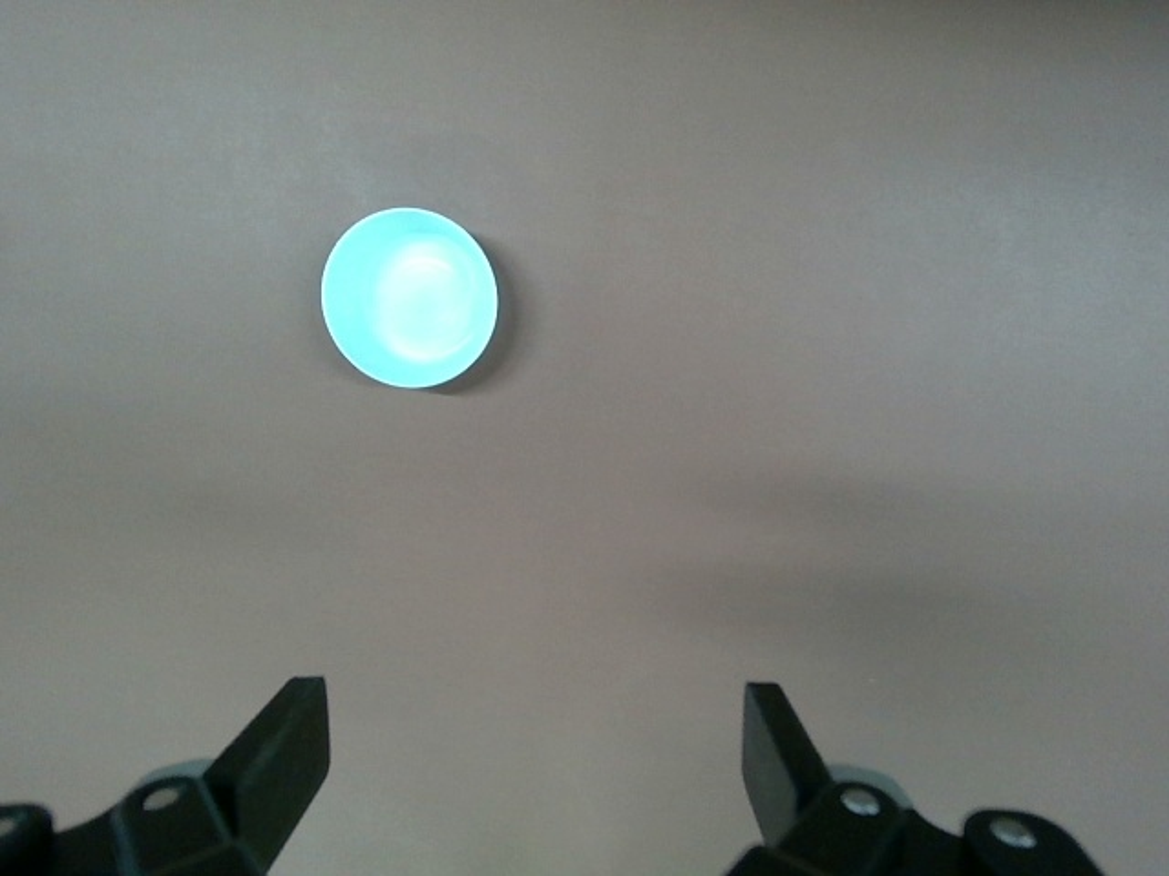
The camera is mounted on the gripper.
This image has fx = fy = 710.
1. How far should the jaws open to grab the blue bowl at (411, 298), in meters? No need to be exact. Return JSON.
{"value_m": 0.12}
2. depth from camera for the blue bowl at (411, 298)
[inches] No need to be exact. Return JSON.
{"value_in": 20}
